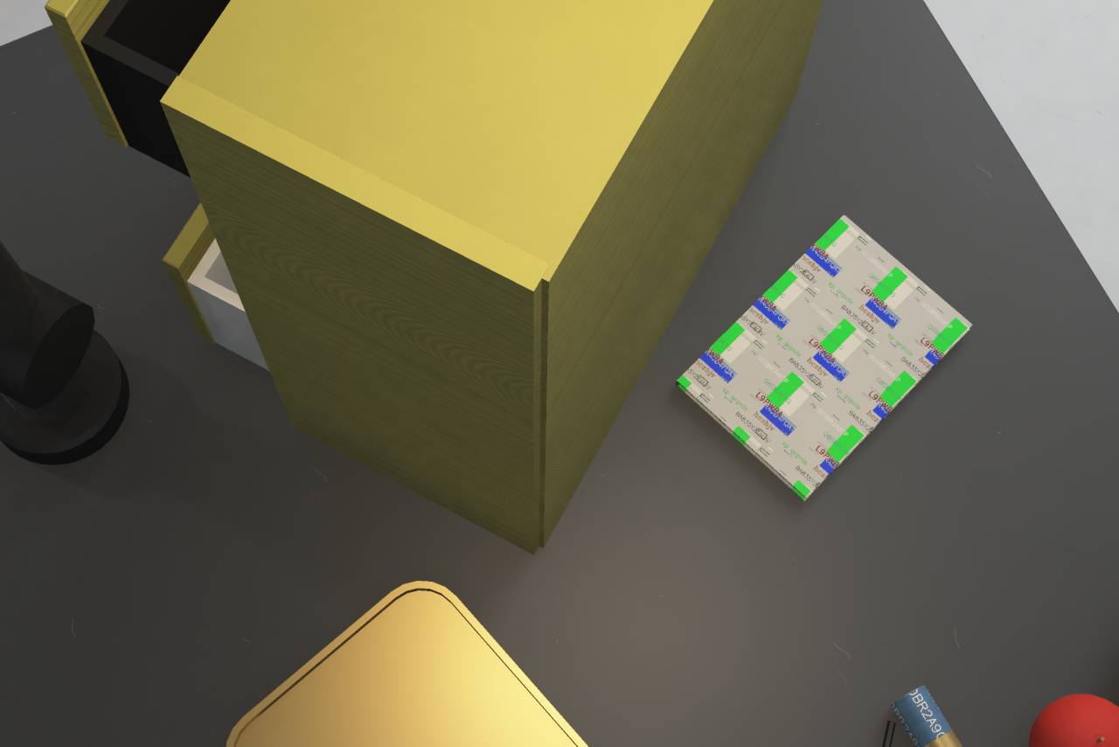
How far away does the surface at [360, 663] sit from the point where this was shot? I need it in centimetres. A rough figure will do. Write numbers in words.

One hundred twenty-four centimetres.

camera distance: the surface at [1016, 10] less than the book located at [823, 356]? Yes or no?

No.

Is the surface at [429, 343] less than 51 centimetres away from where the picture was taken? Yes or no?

No.

